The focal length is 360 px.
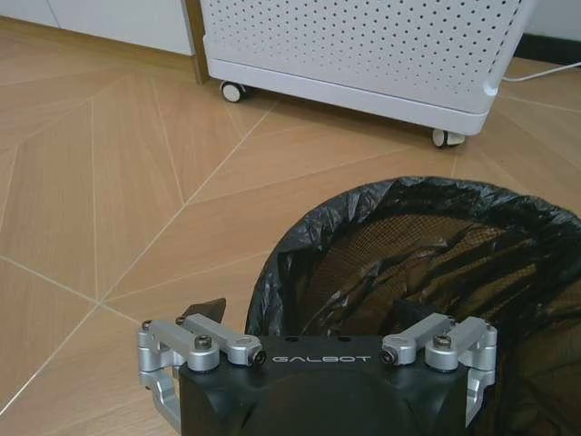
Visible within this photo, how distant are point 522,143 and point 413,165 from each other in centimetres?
23.9

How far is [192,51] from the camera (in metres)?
0.772

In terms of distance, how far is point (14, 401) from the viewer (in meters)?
0.398

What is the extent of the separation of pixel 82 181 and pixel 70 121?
0.209 meters

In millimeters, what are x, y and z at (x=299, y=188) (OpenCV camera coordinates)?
(13, -61, 615)

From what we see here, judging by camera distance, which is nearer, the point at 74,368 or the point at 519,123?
the point at 74,368

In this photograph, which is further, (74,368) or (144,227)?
(144,227)

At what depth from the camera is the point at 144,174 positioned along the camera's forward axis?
634 millimetres

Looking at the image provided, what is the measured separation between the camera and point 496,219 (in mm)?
253

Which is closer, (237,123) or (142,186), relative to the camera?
(142,186)

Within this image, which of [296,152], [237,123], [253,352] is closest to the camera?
[253,352]

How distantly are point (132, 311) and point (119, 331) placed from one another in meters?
0.030

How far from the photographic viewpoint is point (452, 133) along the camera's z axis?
0.655 metres

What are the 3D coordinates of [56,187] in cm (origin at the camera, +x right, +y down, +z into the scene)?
(-40.9, -6.3, 61.5)

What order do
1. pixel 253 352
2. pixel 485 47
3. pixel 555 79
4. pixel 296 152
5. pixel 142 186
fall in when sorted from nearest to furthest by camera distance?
pixel 253 352
pixel 485 47
pixel 142 186
pixel 296 152
pixel 555 79

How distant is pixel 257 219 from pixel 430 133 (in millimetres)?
408

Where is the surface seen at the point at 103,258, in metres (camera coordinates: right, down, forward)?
(-0.276, 0.051, 0.519)

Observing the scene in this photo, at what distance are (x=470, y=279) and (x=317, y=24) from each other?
0.512 m

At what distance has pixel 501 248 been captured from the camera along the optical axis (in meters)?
0.257

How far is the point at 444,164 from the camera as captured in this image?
65.8 cm

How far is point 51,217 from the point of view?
1.876ft

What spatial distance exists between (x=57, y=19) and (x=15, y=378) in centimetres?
86.8

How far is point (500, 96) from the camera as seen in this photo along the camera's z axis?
0.815m
